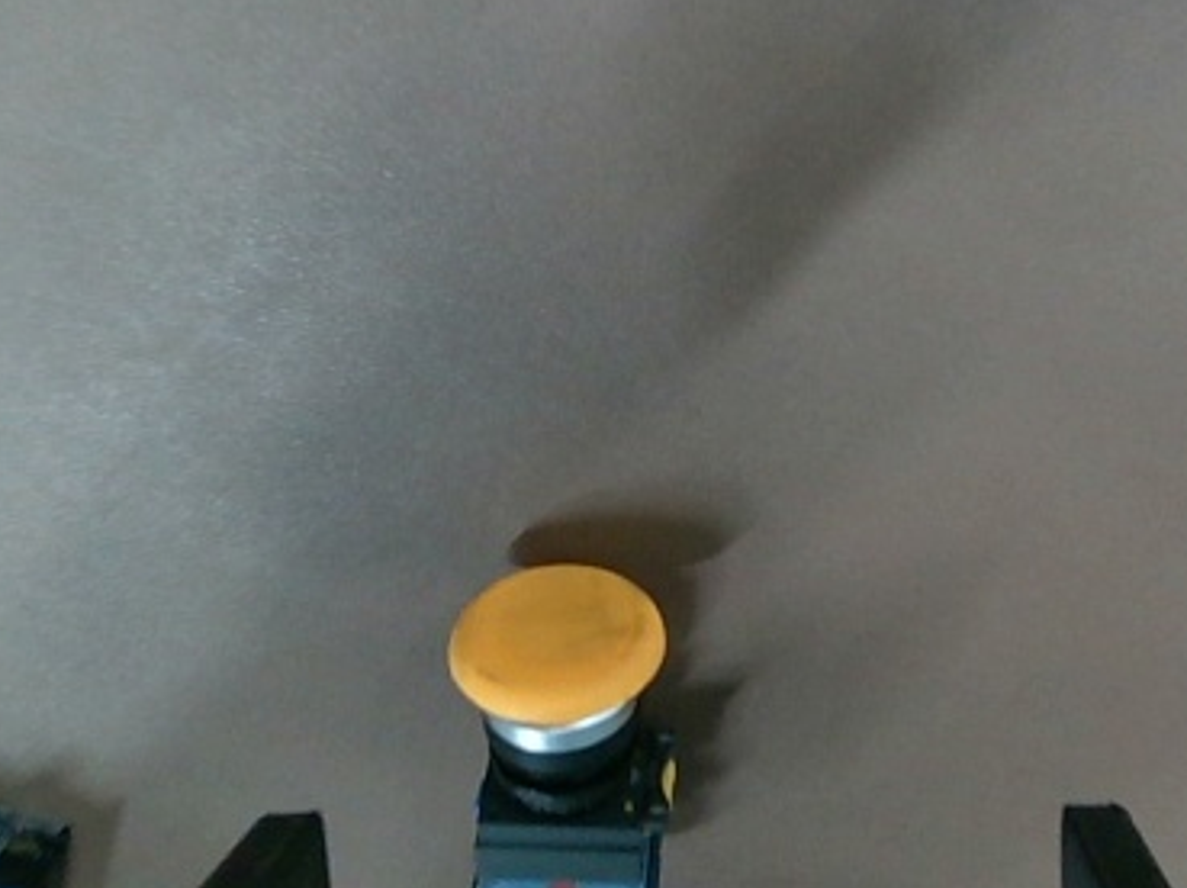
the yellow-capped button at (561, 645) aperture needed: 3.8cm
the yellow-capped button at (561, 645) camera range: 22.2cm
